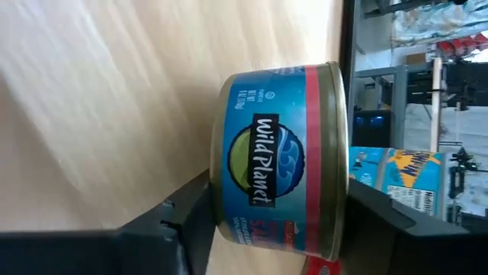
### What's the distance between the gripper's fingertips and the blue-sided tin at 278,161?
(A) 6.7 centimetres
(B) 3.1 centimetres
B

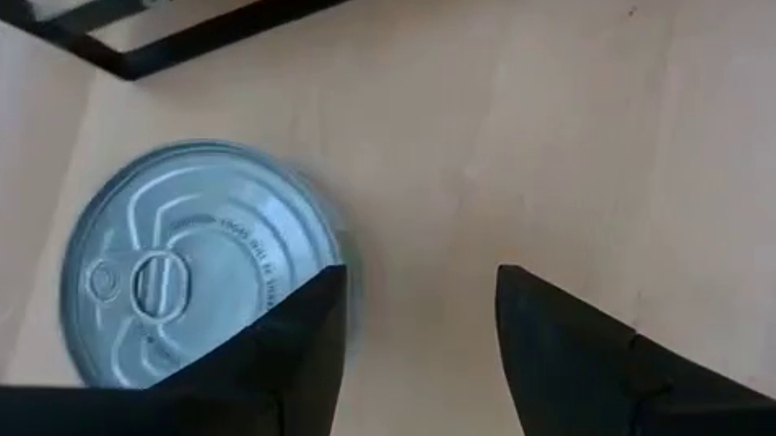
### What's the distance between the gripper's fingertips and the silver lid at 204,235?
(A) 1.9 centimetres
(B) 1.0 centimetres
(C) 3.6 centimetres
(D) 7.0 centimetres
D

